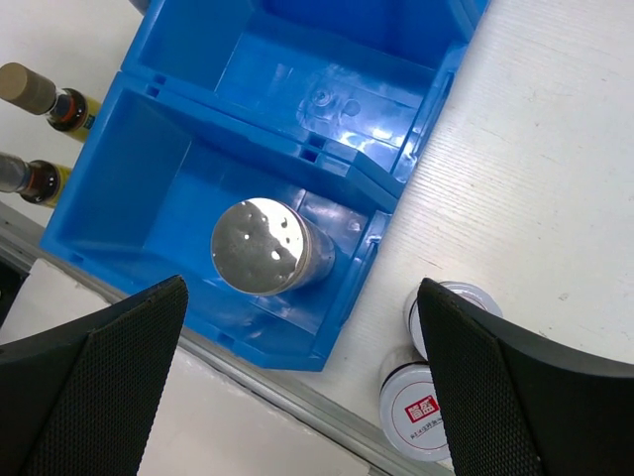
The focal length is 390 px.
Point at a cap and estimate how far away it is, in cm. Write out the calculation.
Pixel: (27, 89)
Edge pixels: (17, 105), (33, 72)
Apparent span = √((33 − 17)² + (105 − 72)²) = 37 px
Actual span ≈ 2.6 cm
Depth = focal length × actual span ÷ apparent span = 390 × 2.6 ÷ 37 = 27.4 cm
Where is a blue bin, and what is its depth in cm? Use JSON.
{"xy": [304, 104], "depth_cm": 38.8}
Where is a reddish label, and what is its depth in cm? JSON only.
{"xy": [423, 407], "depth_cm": 25.7}
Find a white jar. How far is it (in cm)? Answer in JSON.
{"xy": [412, 425], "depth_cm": 25.7}
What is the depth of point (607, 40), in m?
0.35
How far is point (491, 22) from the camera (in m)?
0.37
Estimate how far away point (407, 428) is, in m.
0.26
